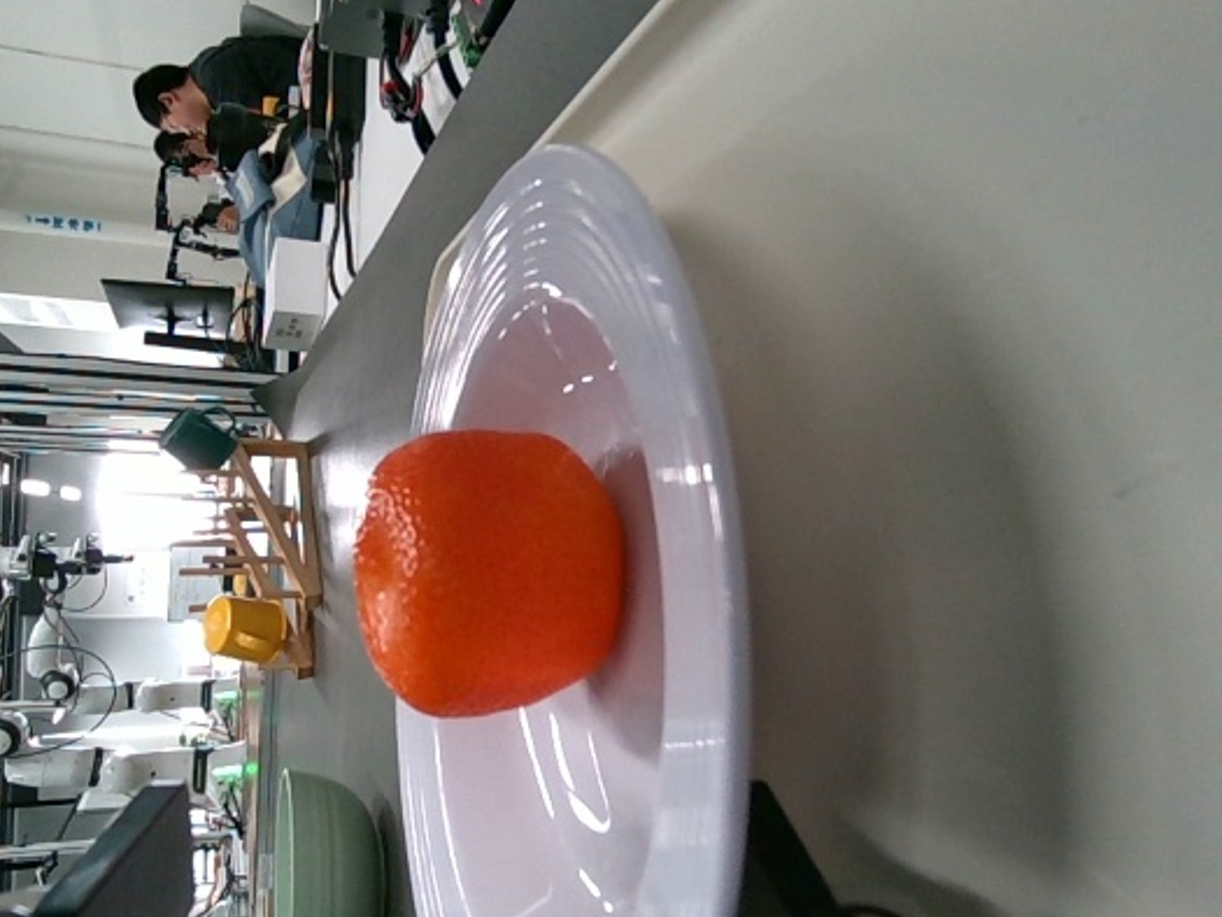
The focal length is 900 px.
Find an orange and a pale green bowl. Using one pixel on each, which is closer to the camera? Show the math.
Orange: pixel (487, 538), depth ≈ 19.2 cm
Pale green bowl: pixel (327, 848), depth ≈ 50.3 cm
Compare the depths: 19.2 < 50.3
Closer to the camera: orange
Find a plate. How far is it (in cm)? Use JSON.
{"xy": [571, 820], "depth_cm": 22.9}
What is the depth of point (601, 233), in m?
0.16
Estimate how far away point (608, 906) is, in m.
0.20
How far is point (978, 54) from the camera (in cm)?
12.3
